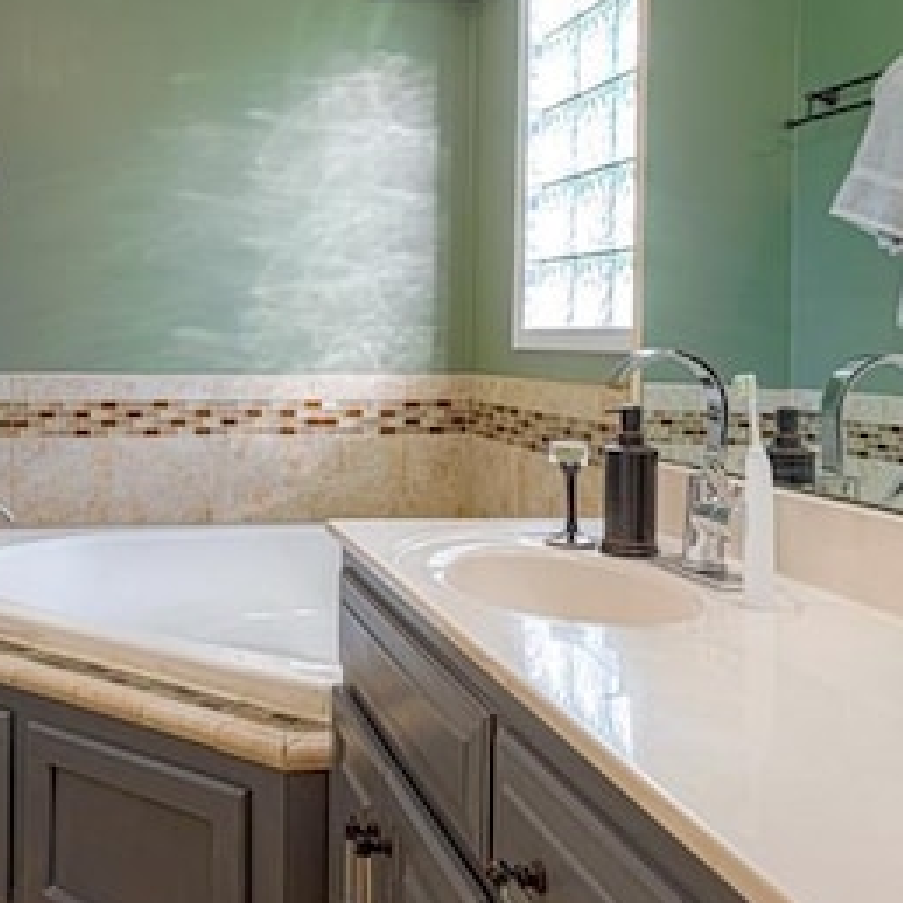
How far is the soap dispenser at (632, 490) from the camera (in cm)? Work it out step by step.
Opposite edges: (630, 404), (628, 558)
True size ≈ 21.1 cm
Size in the image = √((630 − 628)² + (558 − 404)²) = 154 px
Focal length ≈ 1210 px
Distance from the camera = focal length × true size ÷ size in the image = 1210 × 21.1 ÷ 154 = 165.8 cm
